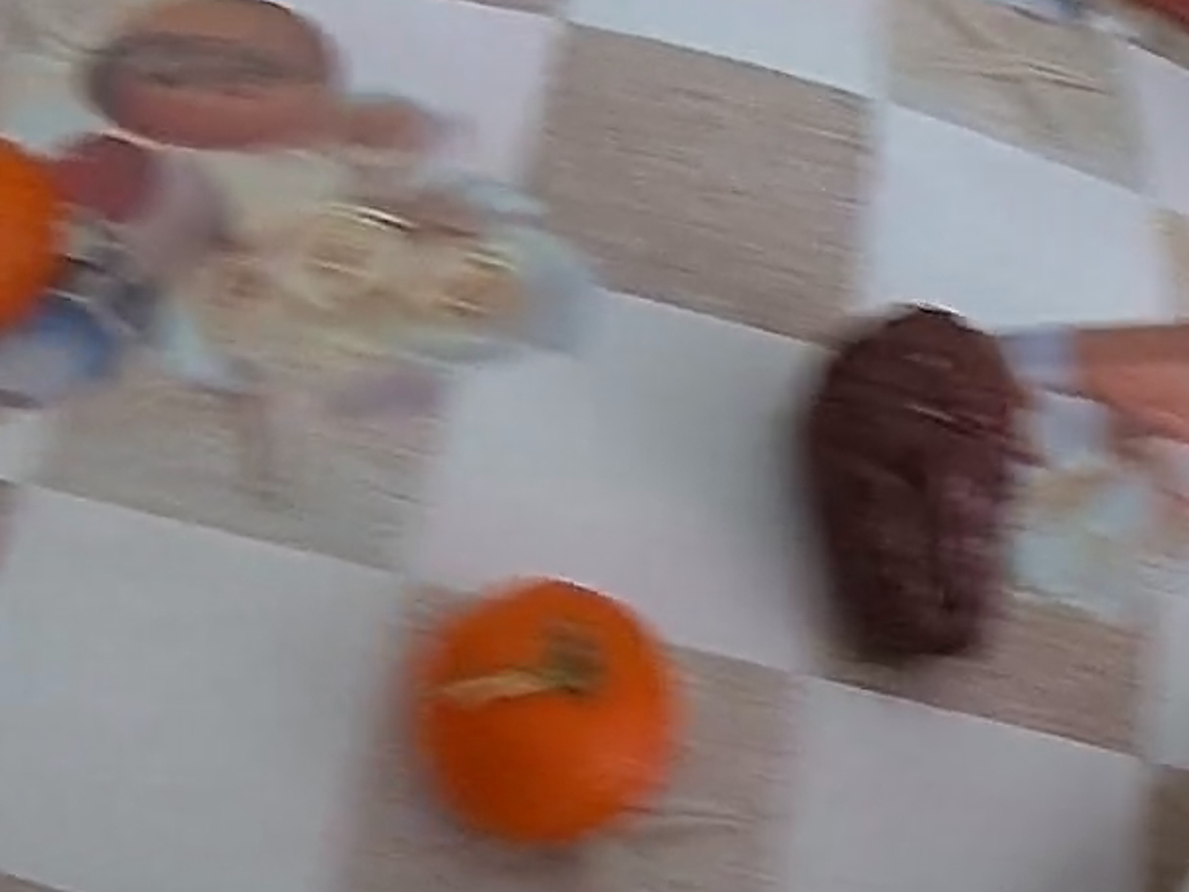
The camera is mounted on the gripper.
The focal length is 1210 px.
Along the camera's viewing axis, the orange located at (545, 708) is 15.8 centimetres out.
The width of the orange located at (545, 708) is 3.8 centimetres.
